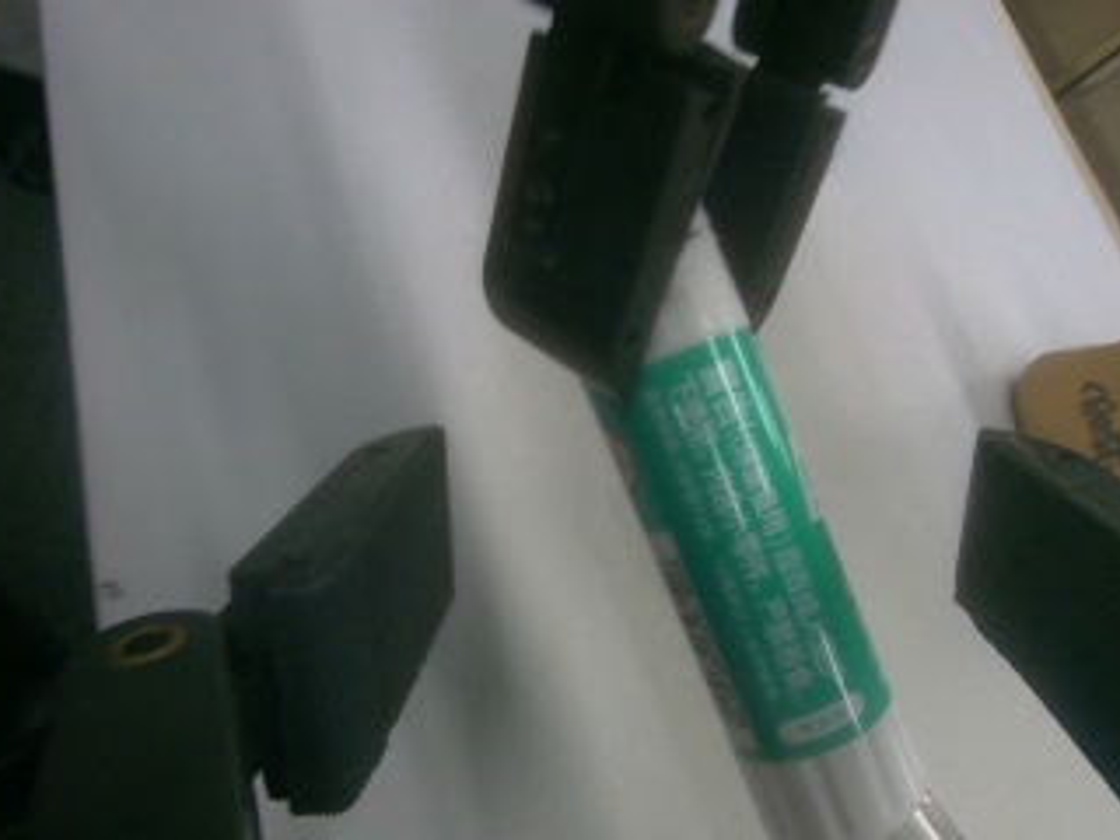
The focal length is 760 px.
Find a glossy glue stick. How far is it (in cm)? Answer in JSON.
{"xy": [694, 428], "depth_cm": 9.8}
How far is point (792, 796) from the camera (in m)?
0.102
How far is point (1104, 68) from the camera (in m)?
1.470
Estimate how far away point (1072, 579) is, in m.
0.081
